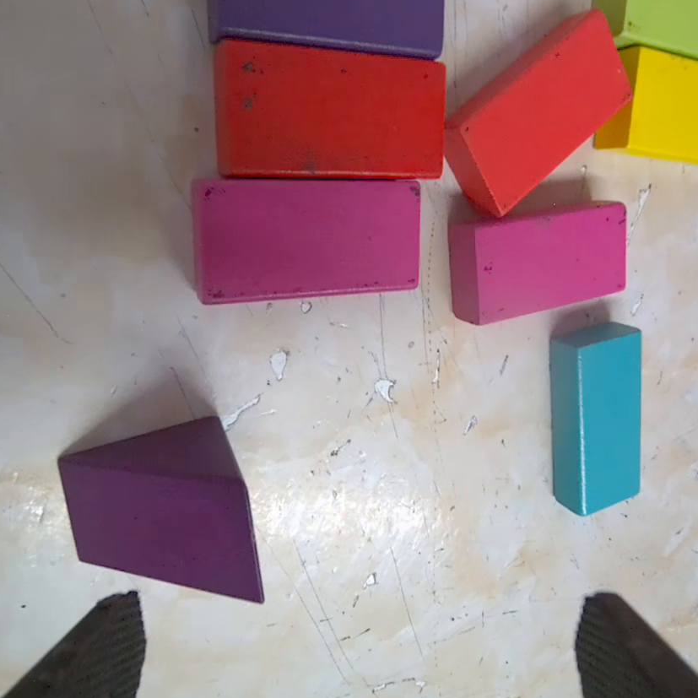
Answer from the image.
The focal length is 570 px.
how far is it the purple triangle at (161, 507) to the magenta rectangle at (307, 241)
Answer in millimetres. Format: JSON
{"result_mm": 70}
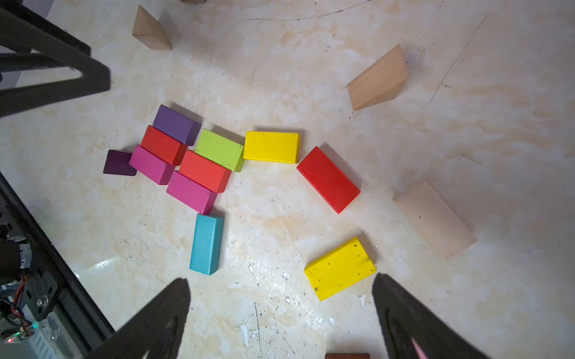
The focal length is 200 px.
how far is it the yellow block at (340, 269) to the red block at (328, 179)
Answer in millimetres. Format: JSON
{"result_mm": 80}
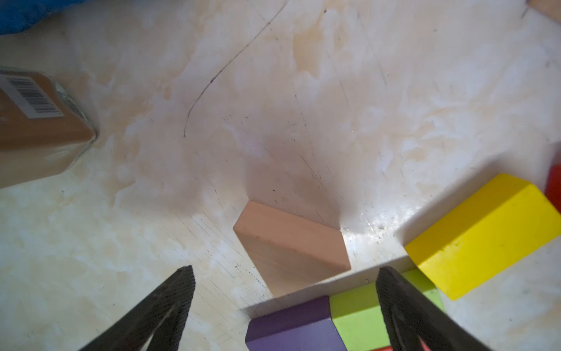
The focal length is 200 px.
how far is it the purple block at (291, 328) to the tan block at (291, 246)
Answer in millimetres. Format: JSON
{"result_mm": 67}
